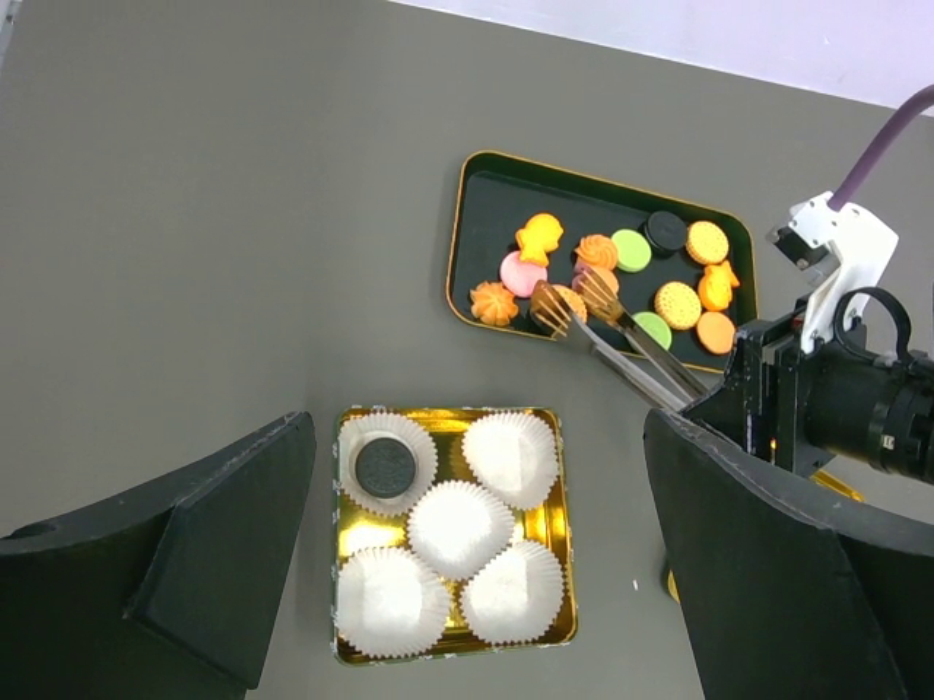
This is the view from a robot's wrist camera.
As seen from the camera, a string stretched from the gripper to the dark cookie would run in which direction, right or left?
left
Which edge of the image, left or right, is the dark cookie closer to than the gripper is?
left
